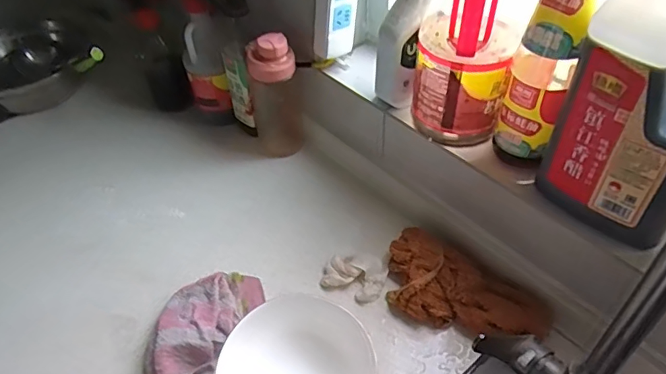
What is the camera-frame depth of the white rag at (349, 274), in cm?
65.4
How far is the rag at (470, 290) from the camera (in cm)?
61.5
